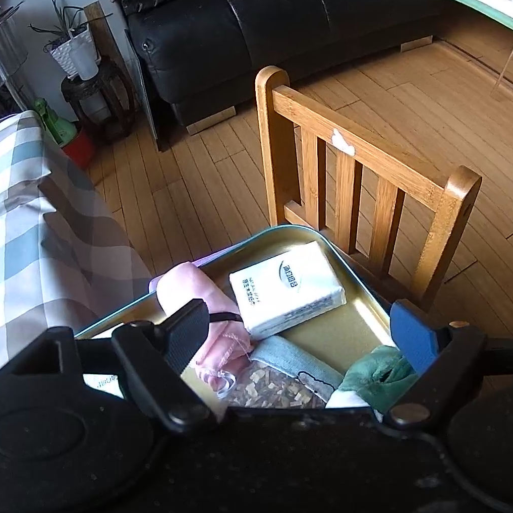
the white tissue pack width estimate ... 70 mm
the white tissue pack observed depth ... 257 mm
